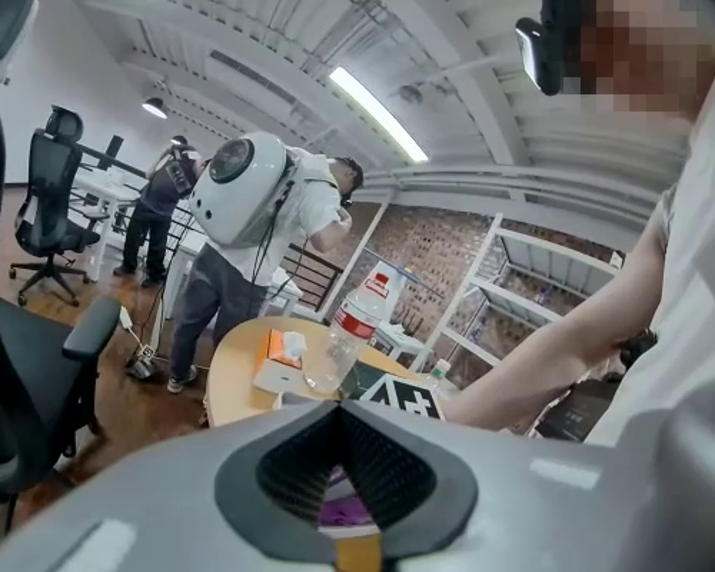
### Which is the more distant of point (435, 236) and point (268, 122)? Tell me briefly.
Point (268, 122) is deeper.

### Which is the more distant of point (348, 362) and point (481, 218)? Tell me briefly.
Point (481, 218) is deeper.

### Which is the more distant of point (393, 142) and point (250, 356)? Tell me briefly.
Point (393, 142) is deeper.

